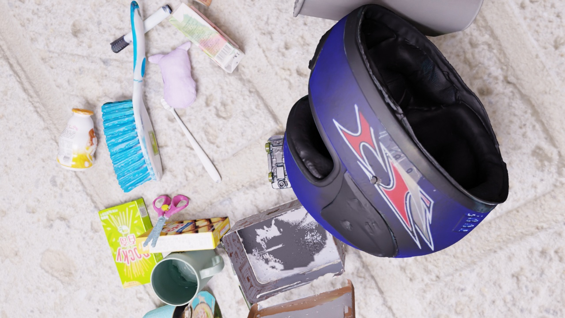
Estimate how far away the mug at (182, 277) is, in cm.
69.6
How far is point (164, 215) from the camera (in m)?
0.680
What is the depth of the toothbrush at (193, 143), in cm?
71.6
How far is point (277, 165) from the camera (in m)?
0.663
